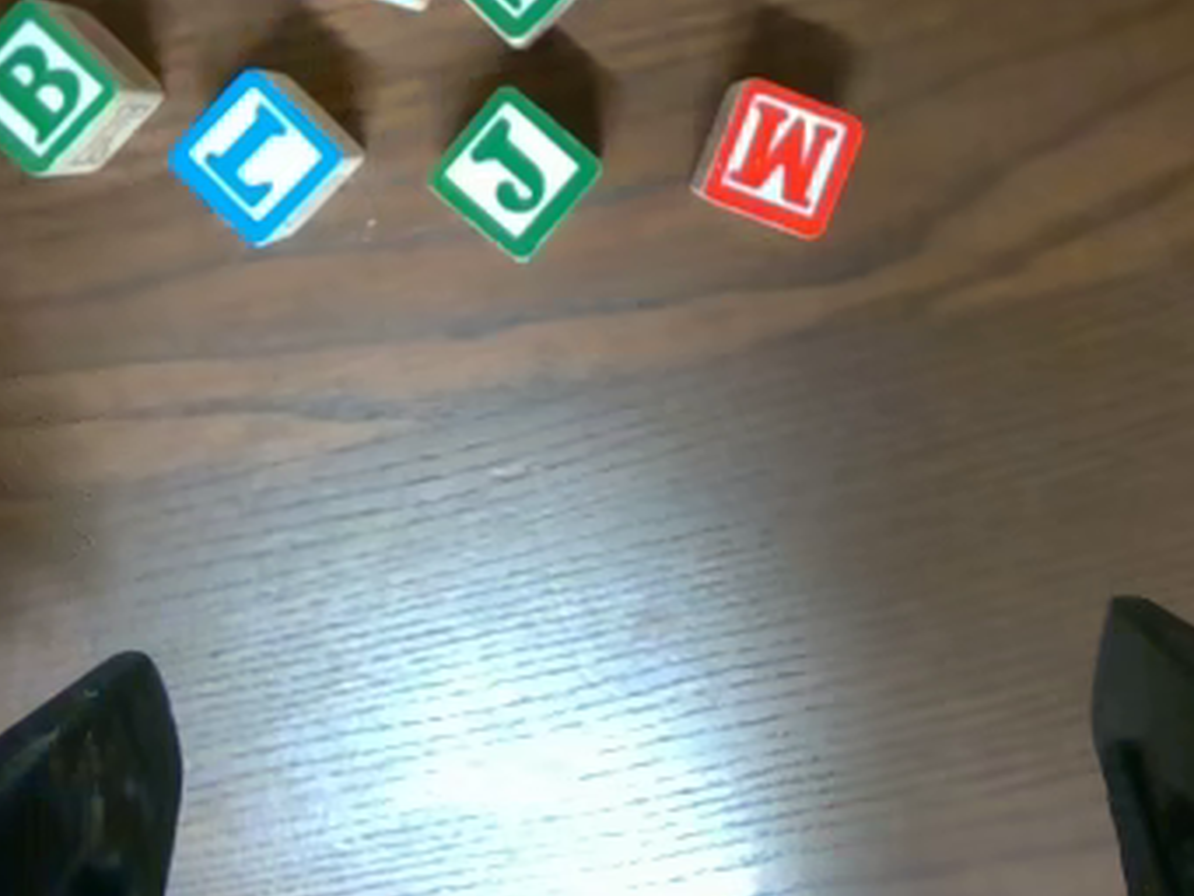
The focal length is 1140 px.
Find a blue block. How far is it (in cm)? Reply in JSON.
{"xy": [264, 155], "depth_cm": 26.2}
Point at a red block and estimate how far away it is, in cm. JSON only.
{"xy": [786, 138], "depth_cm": 26.3}
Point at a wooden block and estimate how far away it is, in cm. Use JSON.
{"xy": [54, 85], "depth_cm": 25.9}
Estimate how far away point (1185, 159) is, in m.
0.30
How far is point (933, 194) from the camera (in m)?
0.30
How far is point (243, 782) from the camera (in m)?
0.32
